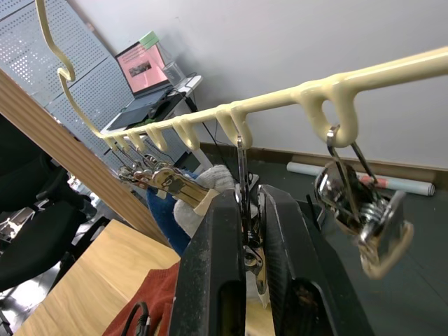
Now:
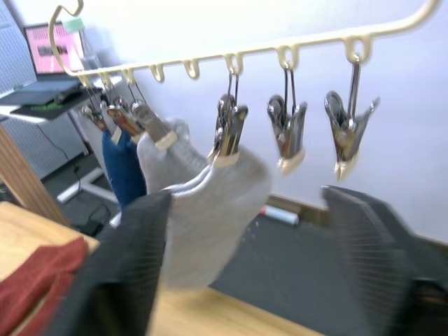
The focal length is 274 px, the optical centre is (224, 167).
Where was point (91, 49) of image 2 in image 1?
[170, 56]
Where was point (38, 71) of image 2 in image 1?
[133, 90]
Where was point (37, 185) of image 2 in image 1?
[141, 209]
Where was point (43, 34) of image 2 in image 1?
[130, 56]
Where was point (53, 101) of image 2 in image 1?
[148, 116]
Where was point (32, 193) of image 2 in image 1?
[139, 216]
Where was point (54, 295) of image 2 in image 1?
[165, 324]
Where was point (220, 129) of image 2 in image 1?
moved
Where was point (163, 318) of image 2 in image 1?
out of view
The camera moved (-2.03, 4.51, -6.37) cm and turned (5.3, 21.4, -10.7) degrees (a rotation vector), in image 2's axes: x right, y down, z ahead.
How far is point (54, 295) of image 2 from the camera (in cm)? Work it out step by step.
Match in image 1: (165, 324)
Lens distortion: small
Without the rotation = (165, 324) rotated by (-5.3, -21.4, 10.7) degrees = (-8, 368)
Shift in y = 368 − 295 = 73 px
Pixels from centre = 368 − 167 = 201 px
Depth = (focal length × move down − pixels from centre × move ahead) ÷ shift = (274 × 4.51 − 201 × (-6.37)) ÷ 73 = (1235.74 − (-1280.37)) ÷ 73 = 2516.11 ÷ 73 = 34.5 cm
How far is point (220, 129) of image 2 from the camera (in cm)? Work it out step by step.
Match in image 1: it moved, so can't triangulate
Estimated depth ≈ 15.6 cm
